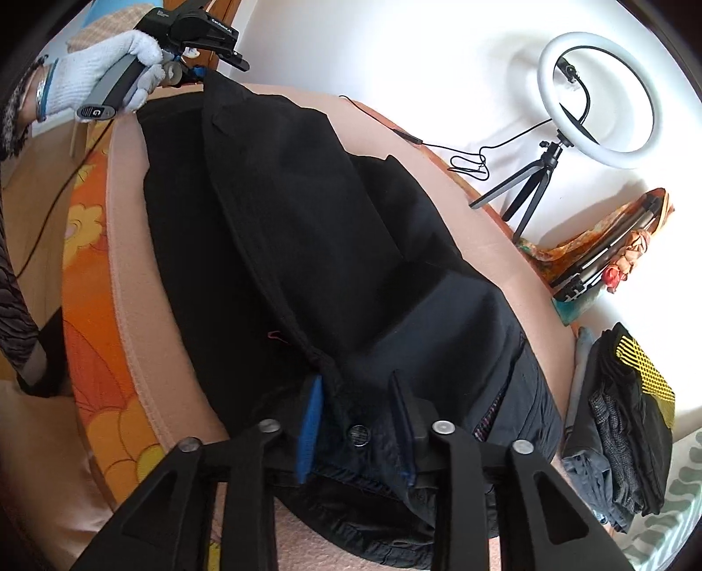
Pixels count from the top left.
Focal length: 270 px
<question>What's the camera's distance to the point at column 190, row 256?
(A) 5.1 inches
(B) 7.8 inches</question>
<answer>(A) 5.1 inches</answer>
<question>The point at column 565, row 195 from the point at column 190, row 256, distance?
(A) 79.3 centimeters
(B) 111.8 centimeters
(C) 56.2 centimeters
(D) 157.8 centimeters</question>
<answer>(C) 56.2 centimeters</answer>
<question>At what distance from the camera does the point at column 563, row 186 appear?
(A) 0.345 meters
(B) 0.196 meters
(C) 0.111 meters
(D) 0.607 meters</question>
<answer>(A) 0.345 meters</answer>
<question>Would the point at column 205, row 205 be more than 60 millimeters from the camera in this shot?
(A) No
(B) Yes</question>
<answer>(B) Yes</answer>
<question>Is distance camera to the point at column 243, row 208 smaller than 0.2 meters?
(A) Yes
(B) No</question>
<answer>(A) Yes</answer>
